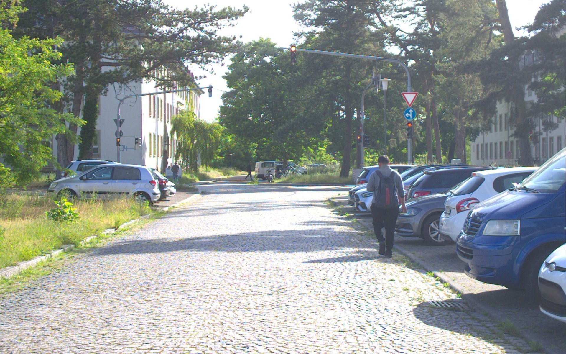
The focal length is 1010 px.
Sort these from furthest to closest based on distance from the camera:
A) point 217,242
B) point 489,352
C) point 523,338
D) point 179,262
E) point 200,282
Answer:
1. point 217,242
2. point 179,262
3. point 200,282
4. point 523,338
5. point 489,352

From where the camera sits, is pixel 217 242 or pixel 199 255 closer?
pixel 199 255

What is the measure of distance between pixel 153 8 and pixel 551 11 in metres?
22.9

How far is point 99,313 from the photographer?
416 inches

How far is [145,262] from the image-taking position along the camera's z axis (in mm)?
15833

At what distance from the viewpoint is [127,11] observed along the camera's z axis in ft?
173

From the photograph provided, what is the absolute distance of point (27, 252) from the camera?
15.9 m

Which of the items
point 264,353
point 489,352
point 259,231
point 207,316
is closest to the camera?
point 264,353

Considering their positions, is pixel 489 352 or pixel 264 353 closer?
pixel 264 353

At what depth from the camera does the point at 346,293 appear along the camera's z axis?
39.6 feet

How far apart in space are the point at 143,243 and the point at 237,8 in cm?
3676

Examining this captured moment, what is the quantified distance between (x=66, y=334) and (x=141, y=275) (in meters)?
4.77

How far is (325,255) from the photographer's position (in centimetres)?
1701

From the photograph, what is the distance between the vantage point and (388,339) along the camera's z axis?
9.14 m

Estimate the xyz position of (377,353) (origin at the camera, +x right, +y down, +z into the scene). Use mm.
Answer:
(794, 1478, 8360)

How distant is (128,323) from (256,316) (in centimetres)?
134

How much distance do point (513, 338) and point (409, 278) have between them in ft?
14.6

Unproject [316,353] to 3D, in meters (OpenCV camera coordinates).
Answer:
(0.29, 1.47, 8.32)

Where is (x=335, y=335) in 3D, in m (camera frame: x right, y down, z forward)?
(0.49, 1.47, 9.19)

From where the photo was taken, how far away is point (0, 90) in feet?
106

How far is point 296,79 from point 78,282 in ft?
212

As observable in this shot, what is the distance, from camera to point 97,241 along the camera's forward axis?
20.3 m

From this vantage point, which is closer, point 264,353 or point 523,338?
point 264,353
